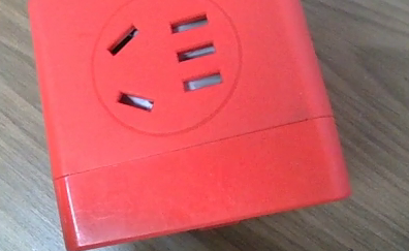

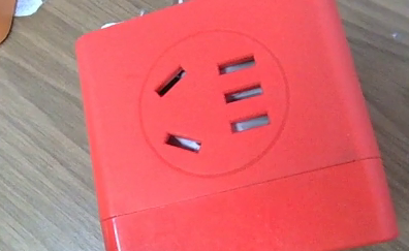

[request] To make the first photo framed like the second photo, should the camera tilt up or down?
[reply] Up.
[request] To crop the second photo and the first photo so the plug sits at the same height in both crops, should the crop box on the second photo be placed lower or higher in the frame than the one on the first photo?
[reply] Lower.
